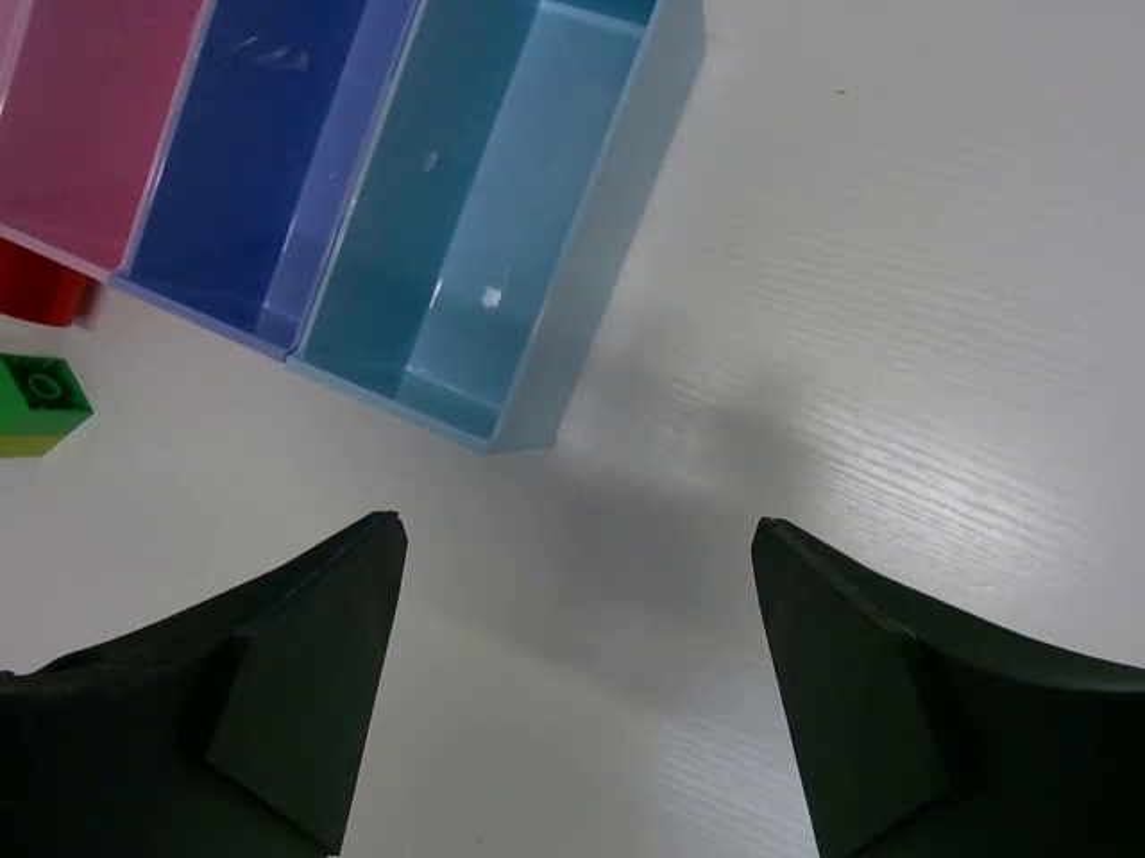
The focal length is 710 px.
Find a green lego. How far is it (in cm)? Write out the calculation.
Position in the image: (45, 406)
Edge pixels: (46, 358), (46, 451)
Apparent size = 451 - 358 = 93 px
Real size ~ 4.4 cm
Depth = focal length * real size / apparent size = 710 * 4.4 / 93 = 33.6 cm
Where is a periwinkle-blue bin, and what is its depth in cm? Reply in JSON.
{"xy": [283, 97], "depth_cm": 27.0}
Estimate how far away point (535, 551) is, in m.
0.280
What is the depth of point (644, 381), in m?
0.270
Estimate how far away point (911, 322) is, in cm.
24.9
